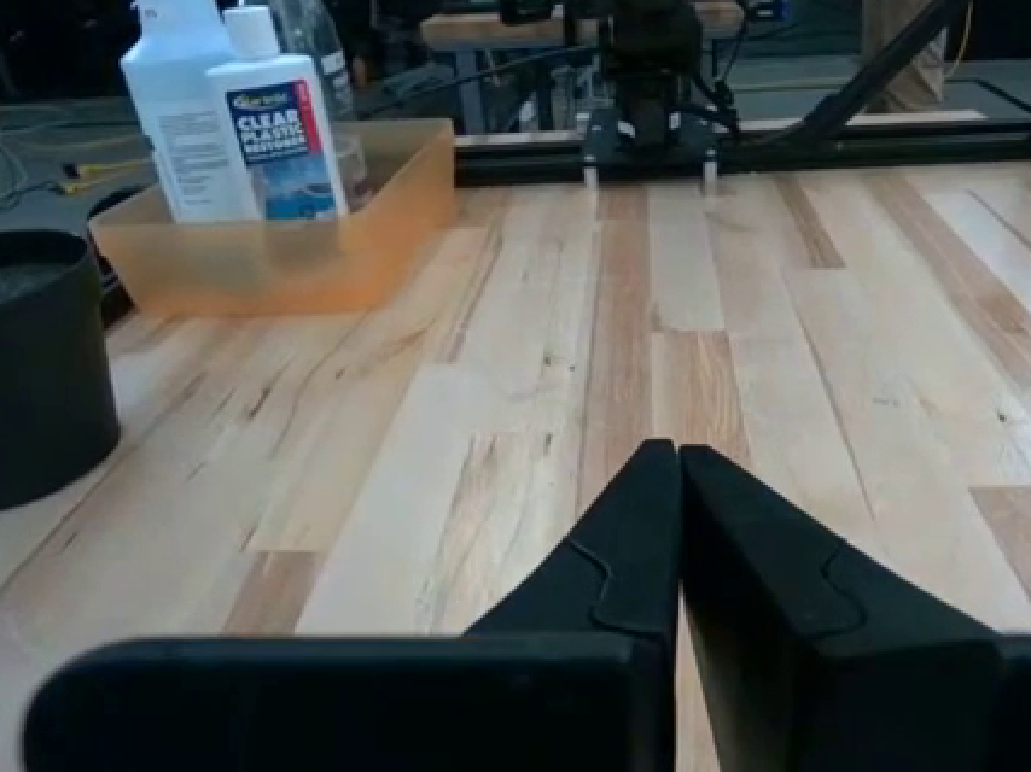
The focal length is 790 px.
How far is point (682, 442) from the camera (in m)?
0.37
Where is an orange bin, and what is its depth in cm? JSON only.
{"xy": [271, 266], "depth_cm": 49.5}
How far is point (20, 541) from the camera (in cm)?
33.2
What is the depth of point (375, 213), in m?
0.51
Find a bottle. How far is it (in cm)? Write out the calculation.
Location: (264, 85)
Endpoints: (227, 125), (323, 104)
Size in the image = sqrt((323 - 227)**2 + (125 - 104)**2) = 98 px
Physical size ~ 6.0 cm
Depth = focal length * physical size / size in the image = 790 * 6.0 / 98 = 48.4 cm
